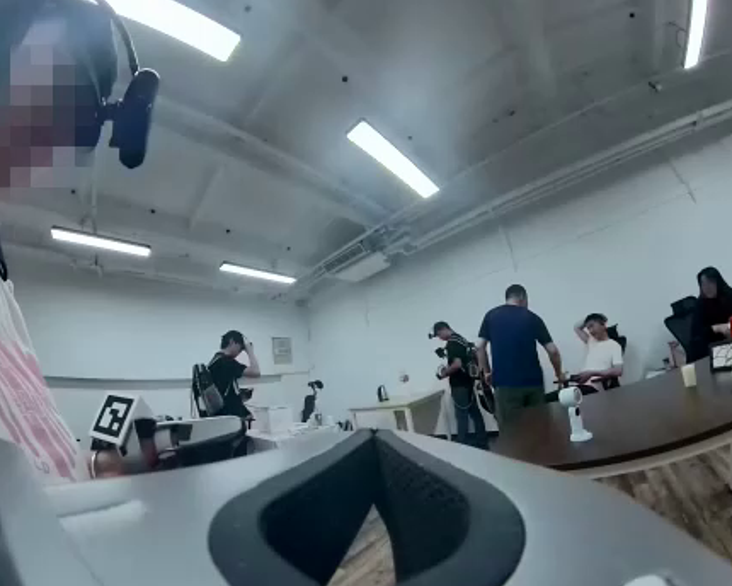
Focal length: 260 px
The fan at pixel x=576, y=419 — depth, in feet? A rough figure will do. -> 2 ft
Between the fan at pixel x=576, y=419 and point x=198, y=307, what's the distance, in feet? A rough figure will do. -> 16 ft
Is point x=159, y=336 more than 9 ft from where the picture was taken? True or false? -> True
